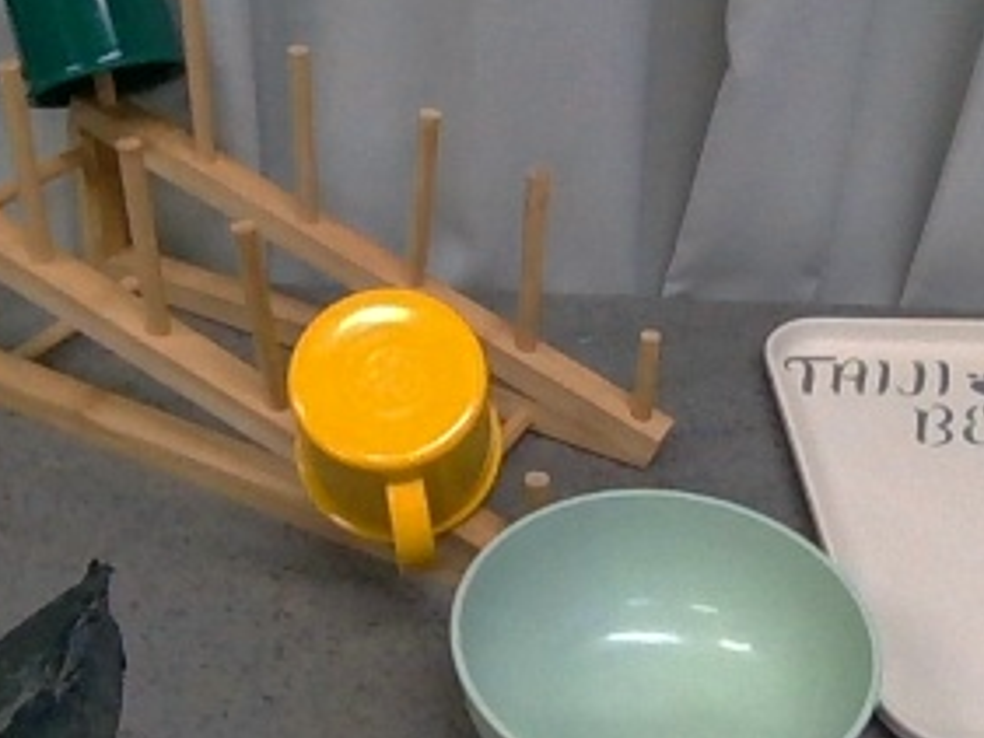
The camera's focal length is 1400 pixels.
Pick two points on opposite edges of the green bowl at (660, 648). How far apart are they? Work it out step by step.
True size ≈ 13.3 cm
Edge pixels: (456, 669), (877, 669)
Size in the image = 877 − 456 = 421 px
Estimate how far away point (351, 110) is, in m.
0.677
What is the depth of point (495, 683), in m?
0.456
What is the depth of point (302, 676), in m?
0.497
